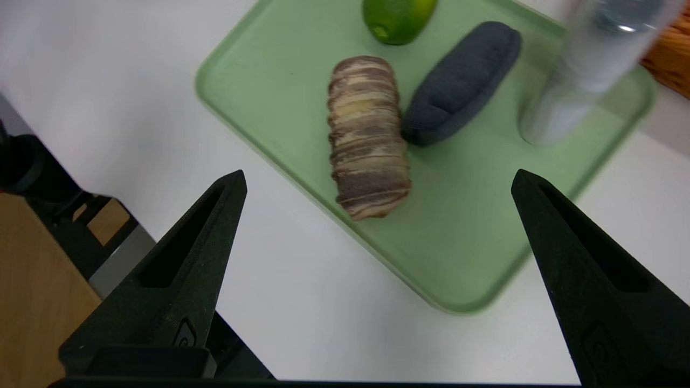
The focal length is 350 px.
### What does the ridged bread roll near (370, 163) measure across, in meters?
0.063

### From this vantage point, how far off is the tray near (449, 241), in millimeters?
304

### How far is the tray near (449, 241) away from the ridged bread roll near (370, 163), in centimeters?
9.8

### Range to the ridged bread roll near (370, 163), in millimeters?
291

